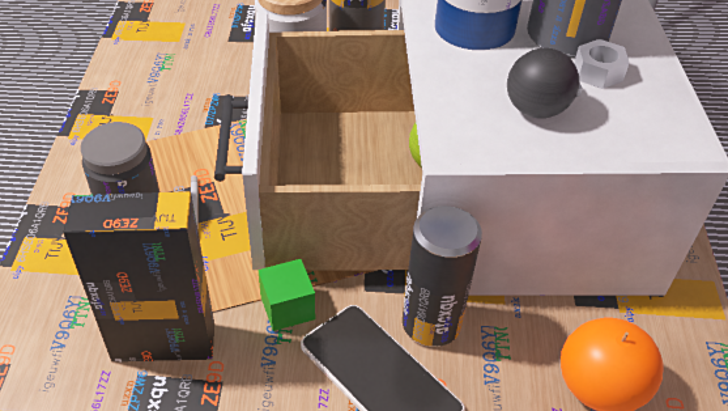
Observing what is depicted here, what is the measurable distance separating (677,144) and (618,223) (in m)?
0.077

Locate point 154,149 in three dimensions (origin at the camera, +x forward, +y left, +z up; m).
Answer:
(0.868, 0.235, 0.063)

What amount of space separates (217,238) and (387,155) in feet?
0.672

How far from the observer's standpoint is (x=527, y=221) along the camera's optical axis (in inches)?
26.60

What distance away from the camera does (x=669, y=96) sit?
0.706 metres

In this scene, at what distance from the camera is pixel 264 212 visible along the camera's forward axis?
684 mm

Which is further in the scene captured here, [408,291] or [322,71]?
[322,71]

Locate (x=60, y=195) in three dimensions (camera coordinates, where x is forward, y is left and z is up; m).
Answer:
(0.818, 0.325, 0.011)

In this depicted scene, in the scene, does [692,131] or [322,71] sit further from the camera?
[322,71]

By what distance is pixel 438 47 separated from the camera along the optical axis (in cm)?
74.6

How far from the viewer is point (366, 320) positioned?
716mm

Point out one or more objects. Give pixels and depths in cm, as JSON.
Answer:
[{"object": "can", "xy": [439, 274], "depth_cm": 63.0}, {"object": "phone", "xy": [383, 380], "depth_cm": 67.5}, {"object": "block", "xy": [286, 295], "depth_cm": 68.8}]

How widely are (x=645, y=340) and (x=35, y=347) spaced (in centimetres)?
52.0

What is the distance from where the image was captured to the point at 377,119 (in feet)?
2.923

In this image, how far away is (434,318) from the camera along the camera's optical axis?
0.674m

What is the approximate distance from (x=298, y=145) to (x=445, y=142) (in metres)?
0.243

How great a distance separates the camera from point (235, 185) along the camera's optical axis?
0.835 metres
